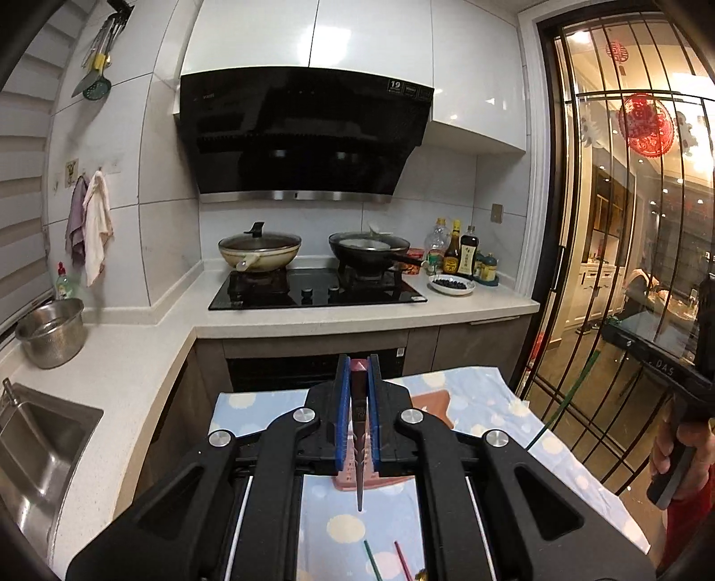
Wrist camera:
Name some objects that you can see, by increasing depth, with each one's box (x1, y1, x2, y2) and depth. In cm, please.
- black range hood: [179, 67, 433, 202], 80.1 cm
- stainless steel pot: [218, 222, 302, 272], 86.7 cm
- black wok: [329, 232, 423, 276], 97.8 cm
- black gas stove: [209, 264, 427, 310], 107.1 cm

